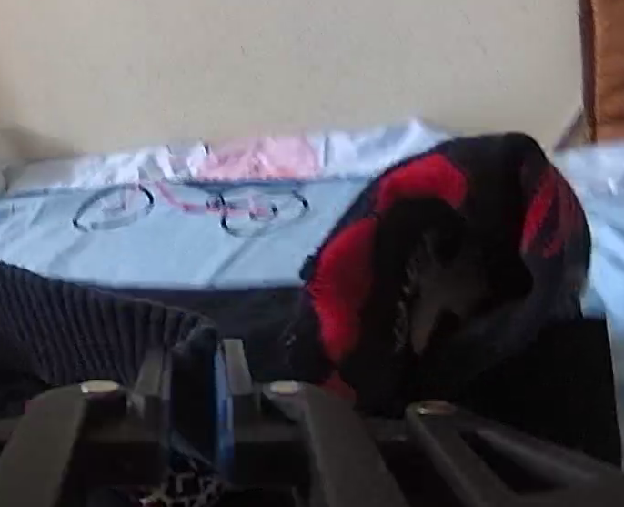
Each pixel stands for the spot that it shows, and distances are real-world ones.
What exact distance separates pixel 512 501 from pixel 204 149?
580 mm

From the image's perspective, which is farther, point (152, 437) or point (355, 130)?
point (355, 130)

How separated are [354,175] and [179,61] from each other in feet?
0.644

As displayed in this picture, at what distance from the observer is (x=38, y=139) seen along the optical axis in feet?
2.323

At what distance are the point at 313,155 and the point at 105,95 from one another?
0.755ft

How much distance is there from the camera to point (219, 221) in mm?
521

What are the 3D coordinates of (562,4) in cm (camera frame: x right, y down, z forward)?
(18.9, -17.4, 44.6)

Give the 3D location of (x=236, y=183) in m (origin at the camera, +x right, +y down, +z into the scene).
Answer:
(-0.064, -0.060, 0.577)

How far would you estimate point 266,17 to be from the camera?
0.537 metres

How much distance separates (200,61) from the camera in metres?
0.582

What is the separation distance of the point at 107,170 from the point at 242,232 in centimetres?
22.7

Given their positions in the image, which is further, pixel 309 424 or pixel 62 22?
pixel 62 22

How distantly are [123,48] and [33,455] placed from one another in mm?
590

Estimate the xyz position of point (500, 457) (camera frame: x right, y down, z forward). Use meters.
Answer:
(0.025, 0.026, 0.083)

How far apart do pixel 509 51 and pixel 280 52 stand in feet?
0.629

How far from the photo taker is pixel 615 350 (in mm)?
283

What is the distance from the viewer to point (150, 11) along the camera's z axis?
1.866 feet

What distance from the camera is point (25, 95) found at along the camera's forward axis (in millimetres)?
678

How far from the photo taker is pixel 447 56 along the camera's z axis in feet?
1.648

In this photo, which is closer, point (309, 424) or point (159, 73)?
point (309, 424)

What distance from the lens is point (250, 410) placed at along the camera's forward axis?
9.6cm
